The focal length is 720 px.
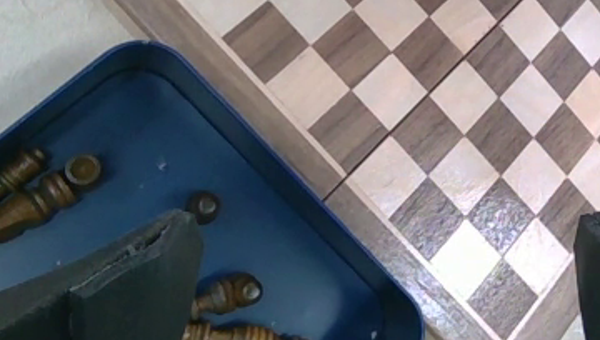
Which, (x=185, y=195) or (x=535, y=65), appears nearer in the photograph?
(x=185, y=195)

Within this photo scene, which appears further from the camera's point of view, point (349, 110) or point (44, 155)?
point (349, 110)

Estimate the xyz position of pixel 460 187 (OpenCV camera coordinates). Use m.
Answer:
(0.083, 0.009, 0.365)

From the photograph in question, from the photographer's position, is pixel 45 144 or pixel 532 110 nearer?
pixel 45 144

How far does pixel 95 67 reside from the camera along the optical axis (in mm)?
300

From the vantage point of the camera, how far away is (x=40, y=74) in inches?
13.68

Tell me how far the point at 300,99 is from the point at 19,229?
0.13 meters

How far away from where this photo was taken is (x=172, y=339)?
14.0 cm

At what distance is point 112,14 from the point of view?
1.165ft

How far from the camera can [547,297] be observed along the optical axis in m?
0.37

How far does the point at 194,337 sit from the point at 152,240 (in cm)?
21.5

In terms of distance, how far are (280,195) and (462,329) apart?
0.11m

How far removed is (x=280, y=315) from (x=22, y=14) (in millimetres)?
183

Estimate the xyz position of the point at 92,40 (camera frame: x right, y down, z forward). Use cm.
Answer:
(-9.5, -6.2, 35.5)

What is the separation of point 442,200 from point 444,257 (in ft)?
0.09

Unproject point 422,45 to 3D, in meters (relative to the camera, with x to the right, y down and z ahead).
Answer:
(0.064, -0.065, 0.369)

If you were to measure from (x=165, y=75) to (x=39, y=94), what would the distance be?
0.182 ft

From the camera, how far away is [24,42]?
34.8 cm

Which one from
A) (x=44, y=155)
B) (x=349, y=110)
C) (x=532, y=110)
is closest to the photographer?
(x=44, y=155)

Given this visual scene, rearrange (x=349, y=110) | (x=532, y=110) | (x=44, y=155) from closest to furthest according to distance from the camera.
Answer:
1. (x=44, y=155)
2. (x=349, y=110)
3. (x=532, y=110)

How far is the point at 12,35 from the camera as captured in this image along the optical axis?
13.64 inches

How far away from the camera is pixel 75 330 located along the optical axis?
10.3 centimetres

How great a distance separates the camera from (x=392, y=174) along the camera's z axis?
0.36 m
